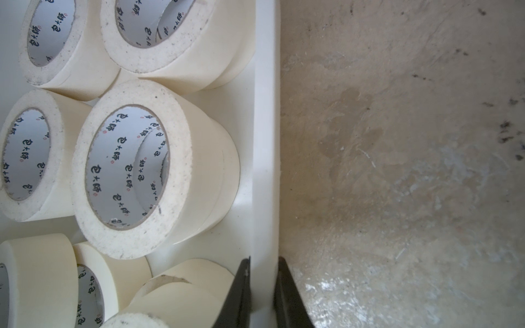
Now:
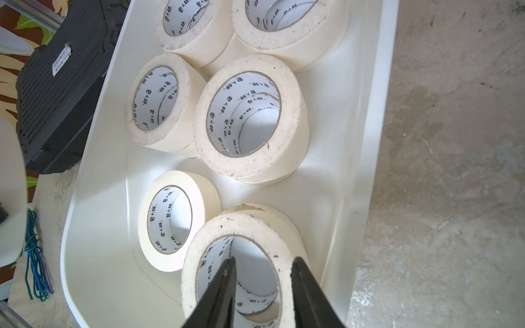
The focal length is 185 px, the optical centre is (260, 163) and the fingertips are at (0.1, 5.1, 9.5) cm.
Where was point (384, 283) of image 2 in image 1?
out of view
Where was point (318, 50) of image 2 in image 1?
[218, 62]
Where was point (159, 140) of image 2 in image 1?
[34, 212]
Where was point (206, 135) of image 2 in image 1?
[87, 201]
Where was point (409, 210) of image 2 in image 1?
[360, 241]
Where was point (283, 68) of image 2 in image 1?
[166, 96]
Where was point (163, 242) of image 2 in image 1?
out of view
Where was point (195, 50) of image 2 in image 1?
[74, 80]
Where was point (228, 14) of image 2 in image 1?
[99, 29]
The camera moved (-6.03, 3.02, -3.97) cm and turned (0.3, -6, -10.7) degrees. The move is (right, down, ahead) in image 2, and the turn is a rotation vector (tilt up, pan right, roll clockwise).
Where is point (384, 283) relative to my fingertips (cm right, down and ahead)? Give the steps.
Match in image 1: out of view, so can't triangulate
Depth ≈ 17.2 cm
Right of the camera ≈ 11.5 cm
Down from the camera ≈ 10.4 cm
Offset = (right, down, depth) − fingertips = (11.5, 10.4, 17.2) − (0.1, 5.1, 9.5) = (11.4, 5.3, 7.7) cm
Would the fingertips close on that exact spot? no
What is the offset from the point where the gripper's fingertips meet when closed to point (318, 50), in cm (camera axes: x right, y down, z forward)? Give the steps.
Match in image 1: (218, 62)
Lens distortion: small
Corrected for the turn = (218, 62) rotated by (-0.3, 6, 10.7) degrees = (257, 60)
Parallax in x = 257 − 318 = -61 px
Pixels from centre = 257 − 260 = -3 px
Depth = (focal length × move right − pixels from centre × move ahead) ÷ parallax = (185 × (-6.03) − (-3) × (-3.97)) ÷ (-61) = (-1115.55 − 11.91) ÷ (-61) = -1127.46 ÷ (-61) = 18.5 cm
Right of the camera ≈ 5.7 cm
Down from the camera ≈ -10.6 cm
Offset = (right, down, depth) − fingertips = (5.7, -10.6, 18.5) − (0.1, 5.1, 9.5) = (5.6, -15.7, 9.0) cm
Would the fingertips close on that exact spot? no
